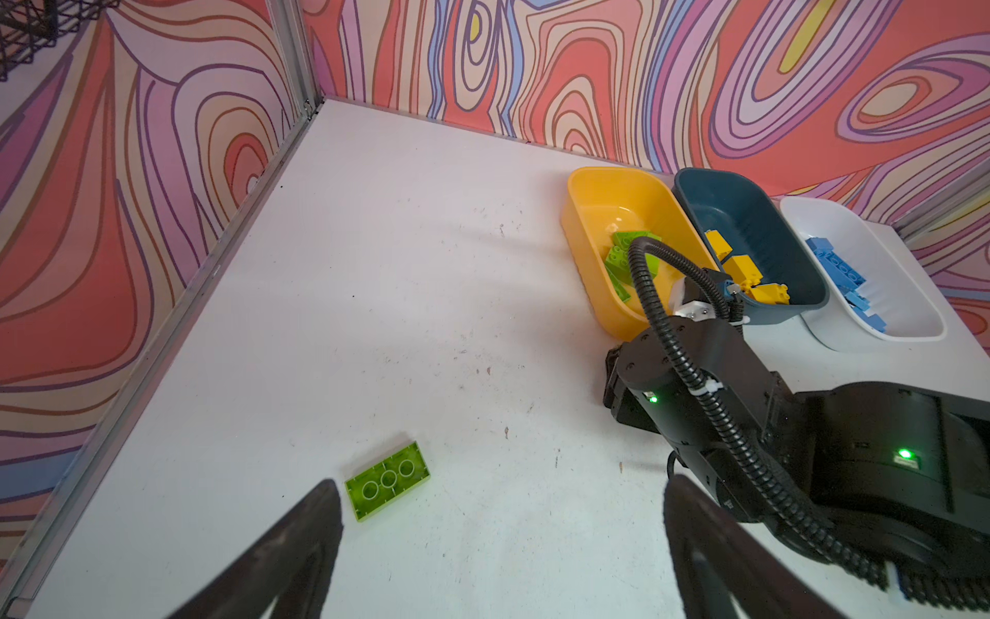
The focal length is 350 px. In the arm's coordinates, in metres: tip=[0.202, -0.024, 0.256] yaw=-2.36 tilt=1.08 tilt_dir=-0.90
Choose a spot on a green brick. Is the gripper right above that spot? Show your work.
Green brick: at (376, 486)
Going straight down, the gripper lands at: (436, 543)
Gap right in the picture ≈ -0.055 m
Gap up in the picture ≈ 0.037 m
Picture right, in the arm's axes = (cos(yaw), sin(yaw)) = (cos(-2.36), sin(-2.36)) = (-0.710, -0.704)
Picture up, in the arm's axes = (-sin(yaw), cos(yaw)) = (0.704, -0.710)
Move = gap right * picture right + gap up * picture up = -0.055 * (-0.710, -0.704) + 0.037 * (0.704, -0.710) = (0.065, 0.012) m
Goal = tip + move = (0.202, -0.024) + (0.065, 0.012) = (0.267, -0.012) m
Length of the move = sqrt(0.065^2 + 0.012^2) = 0.066 m
Lined up (within 0.02 m)? 0.066 >= 0.02, so no
